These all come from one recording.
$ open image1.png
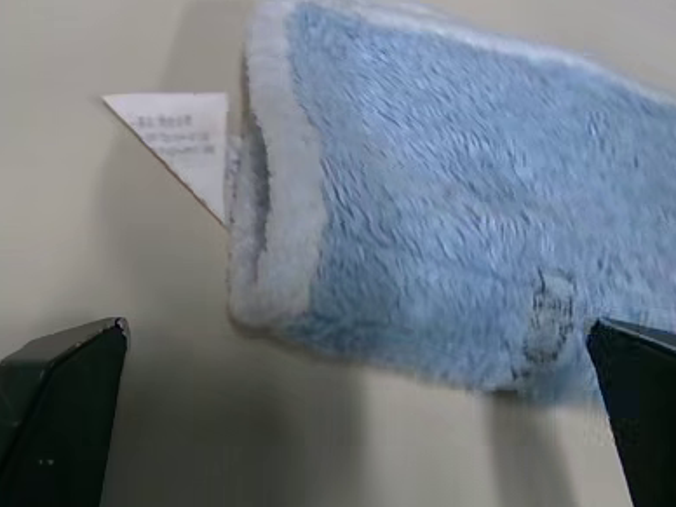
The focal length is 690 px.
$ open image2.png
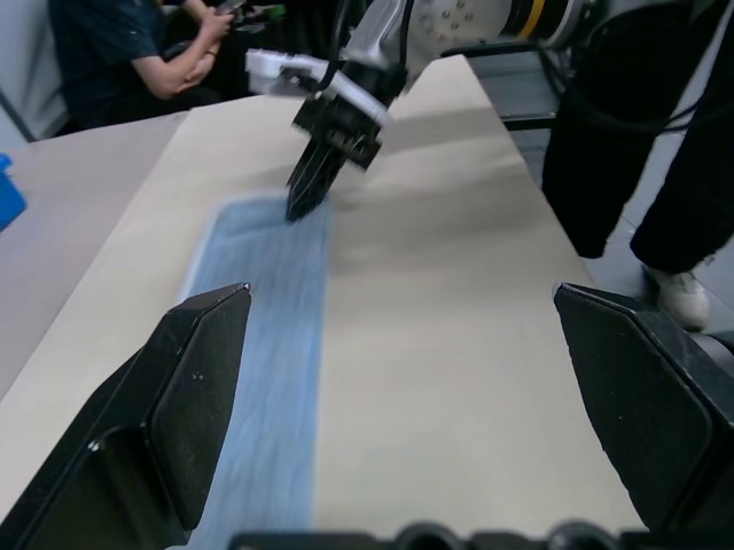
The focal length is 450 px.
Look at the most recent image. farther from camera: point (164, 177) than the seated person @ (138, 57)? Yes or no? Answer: No
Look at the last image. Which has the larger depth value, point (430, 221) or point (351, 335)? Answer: The more distant is point (430, 221).
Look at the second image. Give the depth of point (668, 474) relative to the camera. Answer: Close to 2.6 in.
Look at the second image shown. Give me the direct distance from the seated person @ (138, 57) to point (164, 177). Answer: My estimate is 29.7 in.
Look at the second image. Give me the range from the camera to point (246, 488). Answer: The camera is 8.4 in from point (246, 488).
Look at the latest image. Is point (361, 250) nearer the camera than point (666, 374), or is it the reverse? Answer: It looks like point (666, 374) is nearer.
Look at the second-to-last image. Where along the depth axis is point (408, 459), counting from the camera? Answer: It's roughly 4.6 in from the lens.
